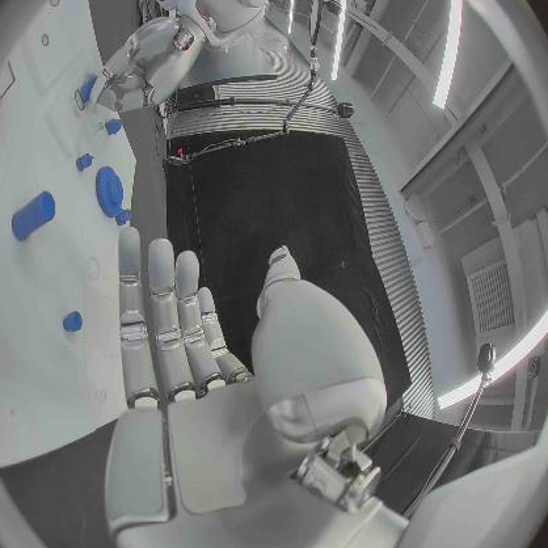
distance from camera to pixel 336,222 (mm)? 1176
How much extra distance from the camera does pixel 369,139 have compared with pixel 268,123 (mm)? 647
What is the distance between the camera and pixel 215,239 (mm)? 869
